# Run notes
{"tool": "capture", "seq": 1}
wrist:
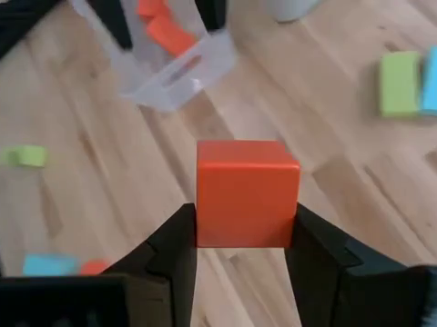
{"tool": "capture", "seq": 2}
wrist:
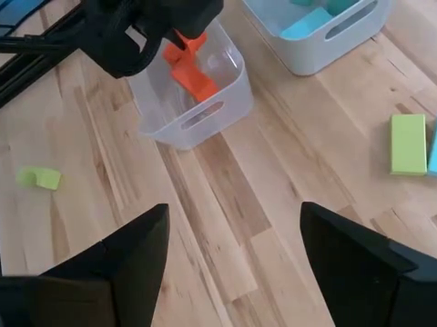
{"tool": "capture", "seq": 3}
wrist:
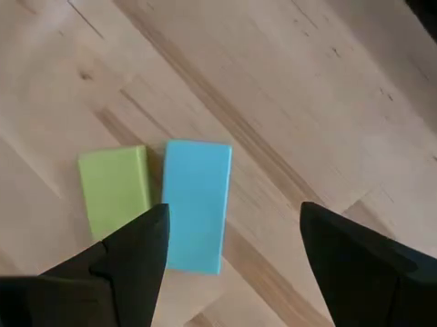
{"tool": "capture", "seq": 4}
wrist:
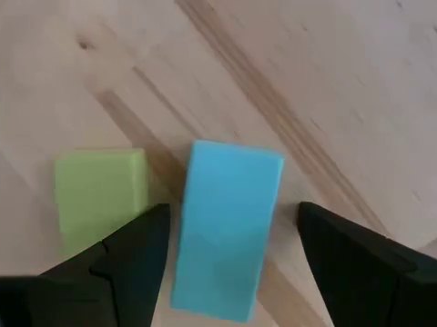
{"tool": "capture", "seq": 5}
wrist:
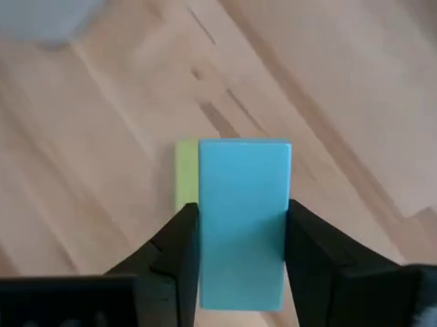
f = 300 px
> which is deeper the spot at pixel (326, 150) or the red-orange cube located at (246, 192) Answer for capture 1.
The spot at pixel (326, 150)
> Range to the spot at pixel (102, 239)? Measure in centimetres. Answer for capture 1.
38.3 cm
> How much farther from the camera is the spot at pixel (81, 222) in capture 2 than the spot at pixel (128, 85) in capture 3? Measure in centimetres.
28.0 cm
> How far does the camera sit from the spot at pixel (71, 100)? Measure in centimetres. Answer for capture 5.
19.2 cm
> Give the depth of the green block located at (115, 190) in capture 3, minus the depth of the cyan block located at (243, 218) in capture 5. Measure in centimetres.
4.0 cm
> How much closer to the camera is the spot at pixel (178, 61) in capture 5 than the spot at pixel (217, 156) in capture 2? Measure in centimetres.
20.1 cm
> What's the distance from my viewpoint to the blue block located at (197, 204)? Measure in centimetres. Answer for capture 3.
13.3 cm
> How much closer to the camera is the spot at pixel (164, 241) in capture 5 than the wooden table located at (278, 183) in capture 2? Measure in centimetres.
26.8 cm
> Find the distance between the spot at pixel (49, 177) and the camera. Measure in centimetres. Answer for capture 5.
20.1 cm
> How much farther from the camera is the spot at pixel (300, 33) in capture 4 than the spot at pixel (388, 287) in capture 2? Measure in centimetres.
3.6 cm
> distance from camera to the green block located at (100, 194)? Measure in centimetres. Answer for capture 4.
9.8 cm
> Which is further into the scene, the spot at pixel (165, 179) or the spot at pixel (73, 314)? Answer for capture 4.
The spot at pixel (165, 179)
